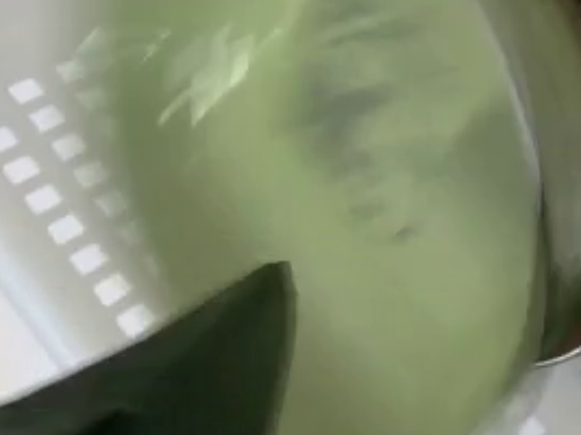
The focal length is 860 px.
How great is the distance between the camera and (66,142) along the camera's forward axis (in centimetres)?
25.4

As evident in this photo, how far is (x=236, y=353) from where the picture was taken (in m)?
0.116

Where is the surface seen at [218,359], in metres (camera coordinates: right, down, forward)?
(-0.008, 0.017, 0.109)

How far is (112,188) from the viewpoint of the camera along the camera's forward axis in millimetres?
249

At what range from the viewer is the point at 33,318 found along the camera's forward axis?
9.36 inches

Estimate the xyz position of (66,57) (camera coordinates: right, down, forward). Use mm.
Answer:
(-64, -47, 264)

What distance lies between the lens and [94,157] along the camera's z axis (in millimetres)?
254

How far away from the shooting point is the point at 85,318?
23.5 centimetres

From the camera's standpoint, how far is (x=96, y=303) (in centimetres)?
23.7

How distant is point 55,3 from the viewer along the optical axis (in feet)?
0.859

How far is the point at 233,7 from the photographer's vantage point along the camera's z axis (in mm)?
178
